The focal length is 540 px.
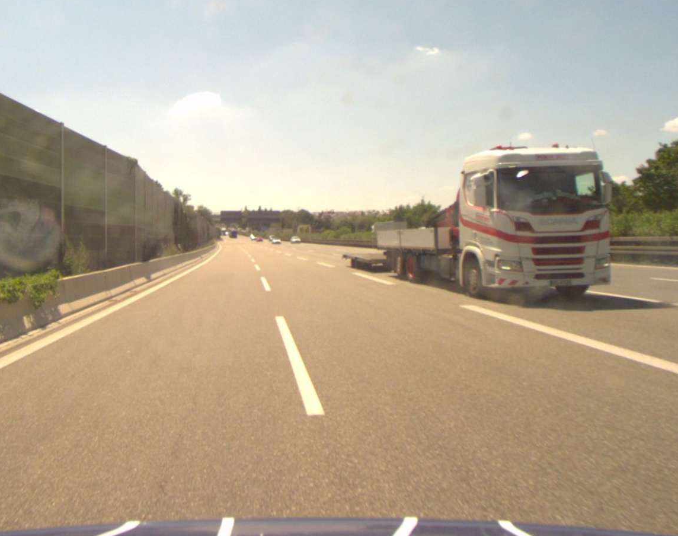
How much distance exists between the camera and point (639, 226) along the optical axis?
26.2 m

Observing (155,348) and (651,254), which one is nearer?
(155,348)

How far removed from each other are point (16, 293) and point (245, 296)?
7.85m

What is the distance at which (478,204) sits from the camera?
17103 mm

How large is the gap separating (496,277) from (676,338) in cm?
559

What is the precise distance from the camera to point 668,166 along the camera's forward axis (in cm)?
5563

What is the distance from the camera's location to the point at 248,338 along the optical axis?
9296mm

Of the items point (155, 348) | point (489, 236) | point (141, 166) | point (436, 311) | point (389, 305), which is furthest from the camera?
point (141, 166)

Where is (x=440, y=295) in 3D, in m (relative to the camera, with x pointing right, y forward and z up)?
(2.51, 15.72, -0.72)

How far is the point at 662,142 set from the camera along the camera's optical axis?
57.8 m

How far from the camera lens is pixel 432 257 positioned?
16.3 meters

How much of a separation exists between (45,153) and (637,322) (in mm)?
14653

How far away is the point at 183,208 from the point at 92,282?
124 feet

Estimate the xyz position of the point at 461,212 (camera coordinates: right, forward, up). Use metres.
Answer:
(2.89, 14.67, 1.44)

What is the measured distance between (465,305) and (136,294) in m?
10.1

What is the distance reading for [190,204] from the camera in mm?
57938

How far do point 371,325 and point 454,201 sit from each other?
5.55 metres

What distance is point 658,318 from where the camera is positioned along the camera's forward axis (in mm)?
11464

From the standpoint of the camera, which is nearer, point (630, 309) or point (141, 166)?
point (630, 309)

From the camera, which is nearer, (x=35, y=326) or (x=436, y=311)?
(x=35, y=326)

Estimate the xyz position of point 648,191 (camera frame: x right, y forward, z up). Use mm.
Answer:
(28116, 58399, 7471)

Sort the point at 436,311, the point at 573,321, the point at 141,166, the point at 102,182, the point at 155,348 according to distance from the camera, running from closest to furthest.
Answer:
the point at 155,348 < the point at 573,321 < the point at 436,311 < the point at 102,182 < the point at 141,166

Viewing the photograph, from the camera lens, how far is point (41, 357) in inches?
294
